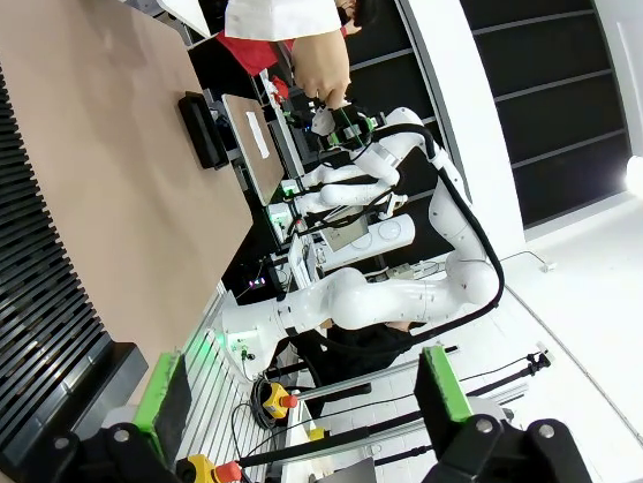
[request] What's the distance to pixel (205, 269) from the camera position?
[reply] The depth is 0.72 m.
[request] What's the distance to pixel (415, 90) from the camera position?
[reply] The depth is 4.63 m.
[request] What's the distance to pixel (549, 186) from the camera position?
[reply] The depth is 4.93 m.
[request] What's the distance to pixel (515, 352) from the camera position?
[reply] The depth is 3.45 m.
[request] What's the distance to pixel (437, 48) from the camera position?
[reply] The depth is 4.18 m.
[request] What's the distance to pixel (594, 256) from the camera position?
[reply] The depth is 4.08 m.
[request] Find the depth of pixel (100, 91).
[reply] About 0.51 m from the camera.
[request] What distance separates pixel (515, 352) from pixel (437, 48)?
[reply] I get 3.25 m.
